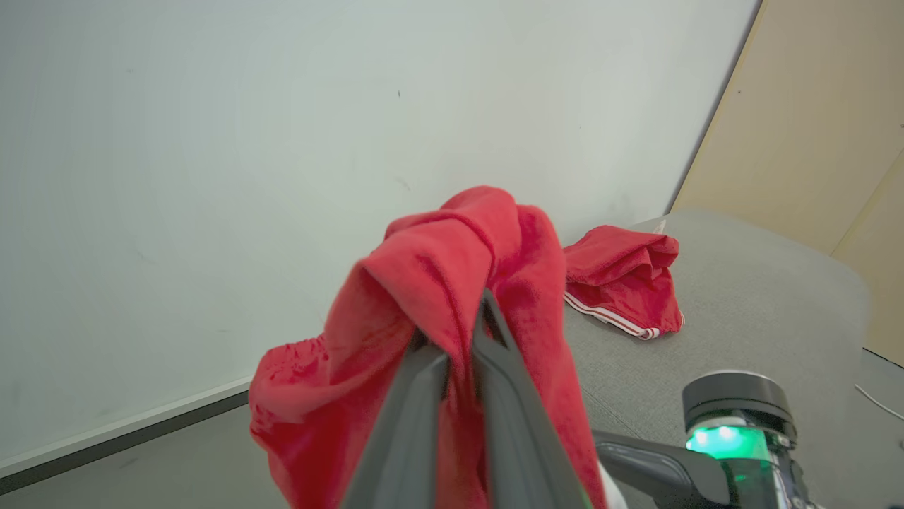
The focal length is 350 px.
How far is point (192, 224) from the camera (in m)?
0.51
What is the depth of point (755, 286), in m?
0.63
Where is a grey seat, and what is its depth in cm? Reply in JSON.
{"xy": [773, 301], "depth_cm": 59.3}
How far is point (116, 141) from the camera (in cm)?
41.2
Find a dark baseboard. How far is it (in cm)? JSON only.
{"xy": [117, 444], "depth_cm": 58.3}
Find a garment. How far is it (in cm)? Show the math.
Pixel: (619, 288)
Opposite edges: (624, 229), (624, 330)
Apparent size = 330 - 229 = 101 px
Physical size ≈ 15.7 cm
Depth = focal length · physical size / apparent size = 350 · 15.7 / 101 = 54.4 cm
